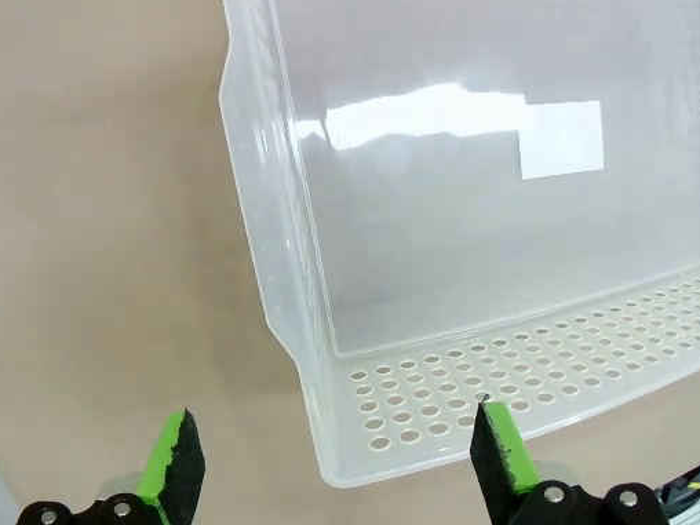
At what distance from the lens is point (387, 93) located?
21.0 centimetres

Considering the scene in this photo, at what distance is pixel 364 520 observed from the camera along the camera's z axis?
10.93 inches

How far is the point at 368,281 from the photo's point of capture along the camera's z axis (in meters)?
0.233

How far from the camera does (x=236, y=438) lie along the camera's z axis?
24.8cm

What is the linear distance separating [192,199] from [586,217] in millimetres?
196

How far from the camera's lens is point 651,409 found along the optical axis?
0.292 m

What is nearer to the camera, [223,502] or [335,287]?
[335,287]

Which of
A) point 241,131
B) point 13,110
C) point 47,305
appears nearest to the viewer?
point 241,131

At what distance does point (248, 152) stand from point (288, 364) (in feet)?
0.433

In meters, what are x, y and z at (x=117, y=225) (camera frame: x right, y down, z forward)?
(-0.104, -0.017, 0.208)

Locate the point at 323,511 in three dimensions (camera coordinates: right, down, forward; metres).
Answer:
(-0.015, 0.148, 0.271)

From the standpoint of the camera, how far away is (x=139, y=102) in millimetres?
194

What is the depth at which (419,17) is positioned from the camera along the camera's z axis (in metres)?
0.201

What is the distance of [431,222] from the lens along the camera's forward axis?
9.05 inches

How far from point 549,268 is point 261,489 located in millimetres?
199

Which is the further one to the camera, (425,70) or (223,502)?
(223,502)

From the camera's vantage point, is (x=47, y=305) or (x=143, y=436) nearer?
(x=47, y=305)

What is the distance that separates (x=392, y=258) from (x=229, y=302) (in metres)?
0.078

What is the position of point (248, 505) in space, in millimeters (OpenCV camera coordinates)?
(-57, 141, 262)

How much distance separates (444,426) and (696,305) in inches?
6.61

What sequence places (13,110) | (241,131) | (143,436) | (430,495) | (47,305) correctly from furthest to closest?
(430,495) → (143,436) → (47,305) → (13,110) → (241,131)

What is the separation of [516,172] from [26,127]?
0.230 m

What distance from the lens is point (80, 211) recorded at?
0.203 meters
